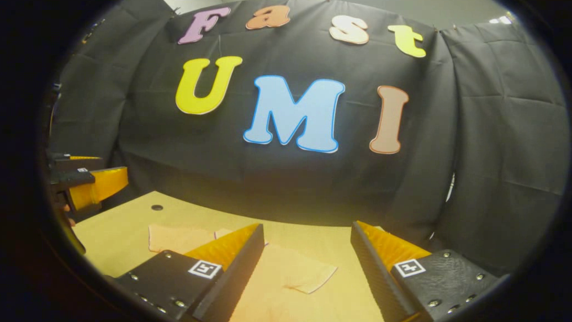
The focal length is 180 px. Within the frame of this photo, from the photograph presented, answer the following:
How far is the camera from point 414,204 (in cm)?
61.8

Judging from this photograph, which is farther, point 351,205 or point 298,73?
point 351,205

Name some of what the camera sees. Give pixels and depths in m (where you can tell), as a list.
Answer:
- shirt (263, 312)
- desk (119, 229)
- orange cloth (175, 238): 0.441 m
- short sleeve (307, 276): 0.388 m

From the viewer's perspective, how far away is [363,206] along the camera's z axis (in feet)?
2.290

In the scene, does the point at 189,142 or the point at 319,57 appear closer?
the point at 319,57

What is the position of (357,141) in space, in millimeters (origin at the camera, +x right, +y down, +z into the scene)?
(271, -85, 627)

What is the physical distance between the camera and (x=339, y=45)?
1.935 ft

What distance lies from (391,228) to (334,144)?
0.543 meters

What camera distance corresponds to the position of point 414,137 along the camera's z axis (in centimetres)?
60.1

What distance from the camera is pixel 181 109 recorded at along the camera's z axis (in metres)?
0.659

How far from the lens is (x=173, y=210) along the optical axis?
1.999 feet

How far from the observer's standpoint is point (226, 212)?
710 millimetres

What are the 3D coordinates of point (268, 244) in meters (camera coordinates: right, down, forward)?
(-0.069, 0.321, 0.537)

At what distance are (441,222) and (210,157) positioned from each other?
109.8cm

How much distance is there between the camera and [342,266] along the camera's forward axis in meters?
0.432

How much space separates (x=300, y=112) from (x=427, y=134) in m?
0.566

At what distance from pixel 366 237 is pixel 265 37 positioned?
0.893 meters
